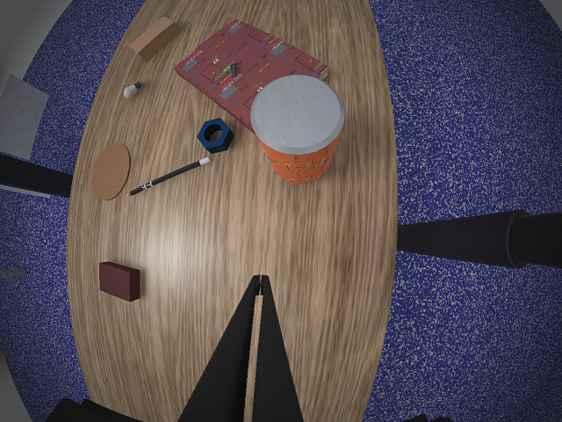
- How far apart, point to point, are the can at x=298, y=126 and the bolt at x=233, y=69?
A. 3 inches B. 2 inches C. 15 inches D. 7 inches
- D
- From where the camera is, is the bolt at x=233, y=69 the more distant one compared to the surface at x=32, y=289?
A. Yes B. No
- B
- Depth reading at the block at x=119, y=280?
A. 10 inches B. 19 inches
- A
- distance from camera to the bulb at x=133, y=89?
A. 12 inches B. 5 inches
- A
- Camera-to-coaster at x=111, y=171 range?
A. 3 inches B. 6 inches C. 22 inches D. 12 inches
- D
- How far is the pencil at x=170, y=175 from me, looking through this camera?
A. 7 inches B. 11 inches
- B
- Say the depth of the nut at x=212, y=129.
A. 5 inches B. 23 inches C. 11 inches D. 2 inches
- C
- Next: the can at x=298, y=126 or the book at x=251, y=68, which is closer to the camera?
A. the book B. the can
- B
